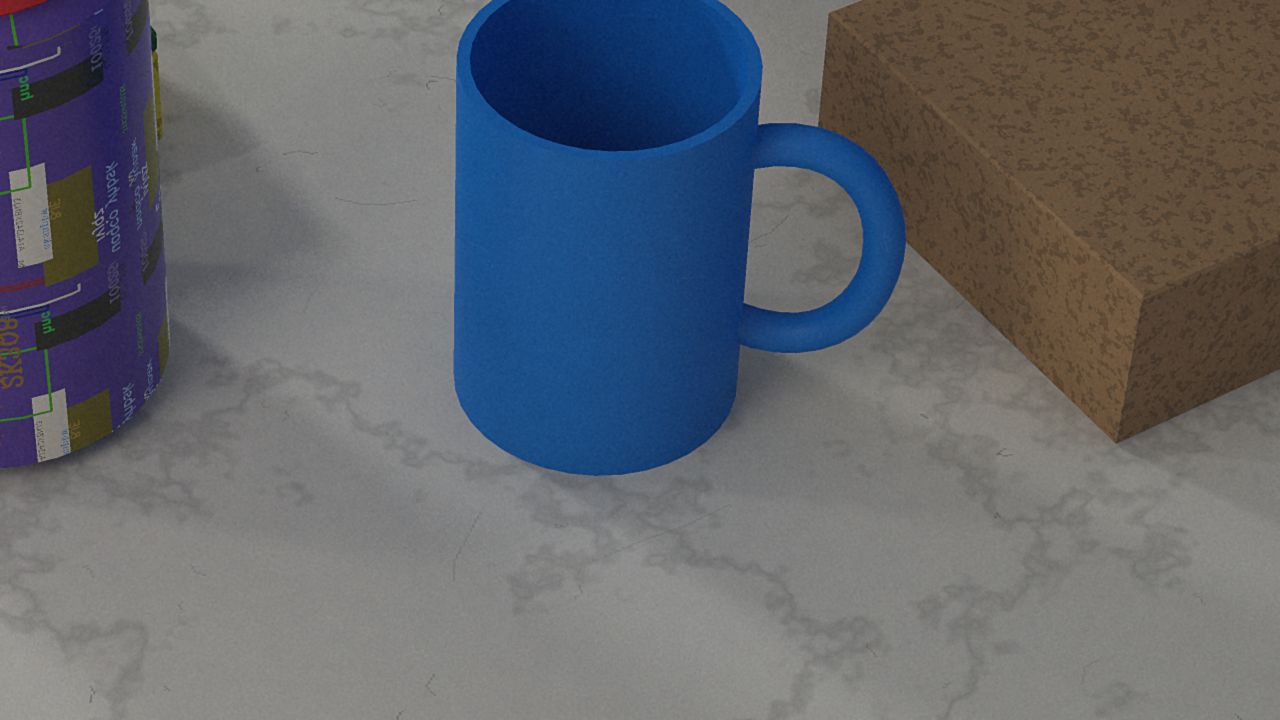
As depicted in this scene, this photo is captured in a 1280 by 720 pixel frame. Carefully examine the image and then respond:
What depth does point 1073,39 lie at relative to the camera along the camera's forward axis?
0.921 metres

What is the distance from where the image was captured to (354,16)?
3.261ft

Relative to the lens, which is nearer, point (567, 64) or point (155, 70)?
point (567, 64)

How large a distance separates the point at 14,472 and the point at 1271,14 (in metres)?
0.337

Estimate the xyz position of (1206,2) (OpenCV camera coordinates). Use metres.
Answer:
(0.145, -0.092, 0.934)

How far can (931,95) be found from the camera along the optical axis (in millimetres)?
902

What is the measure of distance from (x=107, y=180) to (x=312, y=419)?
3.64 inches

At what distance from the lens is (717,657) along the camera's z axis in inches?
32.56

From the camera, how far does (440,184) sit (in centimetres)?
94.4

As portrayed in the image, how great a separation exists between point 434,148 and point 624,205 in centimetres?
15.4

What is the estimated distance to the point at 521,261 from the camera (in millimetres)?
829

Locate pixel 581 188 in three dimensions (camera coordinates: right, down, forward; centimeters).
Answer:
(-1.3, -3.8, 80.7)

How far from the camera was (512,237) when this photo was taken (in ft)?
2.710

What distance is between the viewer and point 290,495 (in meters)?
0.859

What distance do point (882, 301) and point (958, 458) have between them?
47 millimetres

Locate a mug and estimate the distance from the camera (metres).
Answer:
(627, 241), 0.818 metres

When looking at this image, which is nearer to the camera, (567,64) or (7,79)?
(7,79)

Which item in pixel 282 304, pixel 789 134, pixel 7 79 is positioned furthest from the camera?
pixel 282 304
